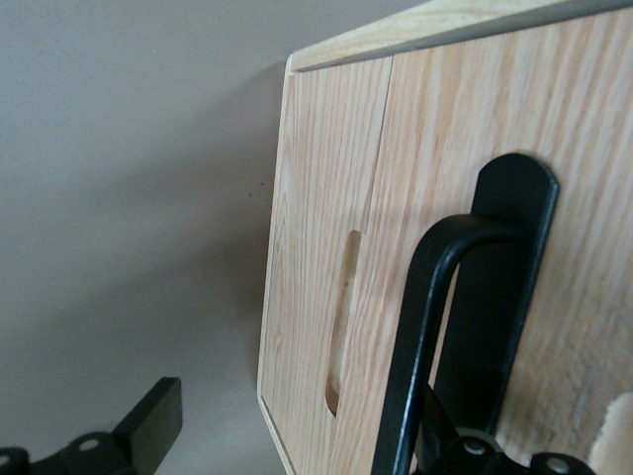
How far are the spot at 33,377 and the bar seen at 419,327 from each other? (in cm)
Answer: My estimate is 33.4 centimeters.
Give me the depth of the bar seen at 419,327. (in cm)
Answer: Looks like 12.1 centimeters.
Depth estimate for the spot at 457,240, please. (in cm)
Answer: Roughly 11.7 centimeters.
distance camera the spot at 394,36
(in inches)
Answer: Roughly 6.7 inches from the viewpoint.
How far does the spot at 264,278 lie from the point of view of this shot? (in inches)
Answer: The spot at 264,278 sits about 14.6 inches away.
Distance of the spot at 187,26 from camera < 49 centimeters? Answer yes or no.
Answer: yes
